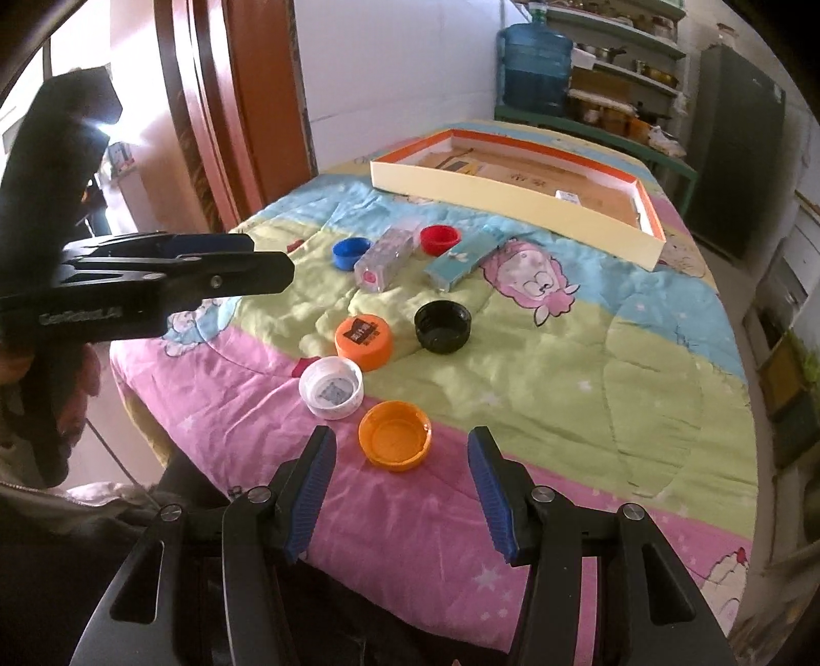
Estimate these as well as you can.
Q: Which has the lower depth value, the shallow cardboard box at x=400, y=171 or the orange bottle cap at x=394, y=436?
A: orange bottle cap
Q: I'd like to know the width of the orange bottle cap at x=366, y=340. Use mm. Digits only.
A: 32
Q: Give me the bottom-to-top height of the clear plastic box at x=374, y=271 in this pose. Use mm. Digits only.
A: 17
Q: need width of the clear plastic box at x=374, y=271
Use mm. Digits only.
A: 25
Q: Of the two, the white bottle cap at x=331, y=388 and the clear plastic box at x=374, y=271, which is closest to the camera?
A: white bottle cap
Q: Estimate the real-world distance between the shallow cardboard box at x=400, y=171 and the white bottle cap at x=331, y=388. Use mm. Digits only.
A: 240
